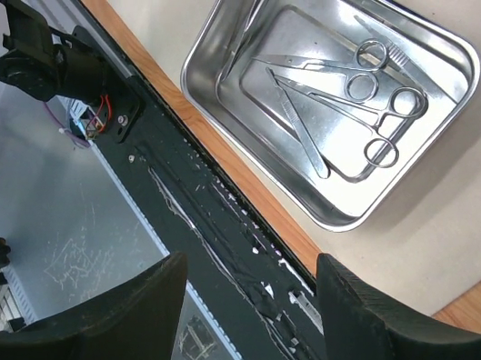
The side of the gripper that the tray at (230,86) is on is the left.
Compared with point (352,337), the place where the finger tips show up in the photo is higher.
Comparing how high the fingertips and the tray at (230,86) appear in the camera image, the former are lower.
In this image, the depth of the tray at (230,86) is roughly 37.8 cm.
